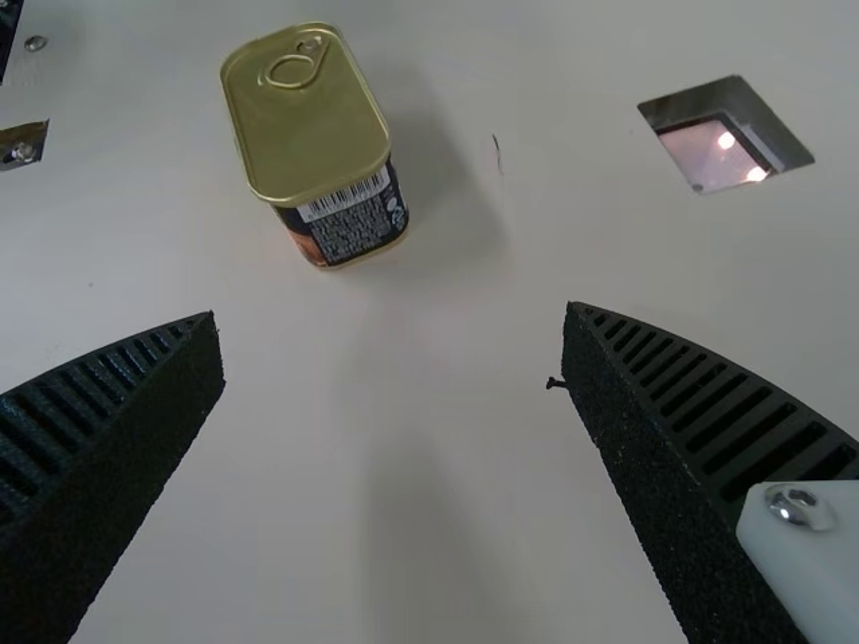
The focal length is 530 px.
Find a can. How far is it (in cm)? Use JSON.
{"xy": [309, 121], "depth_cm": 20.9}
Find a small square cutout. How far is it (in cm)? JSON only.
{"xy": [720, 133], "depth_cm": 23.8}
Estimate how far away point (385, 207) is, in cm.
21.4
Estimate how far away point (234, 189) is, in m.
0.268
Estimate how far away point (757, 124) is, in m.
0.236
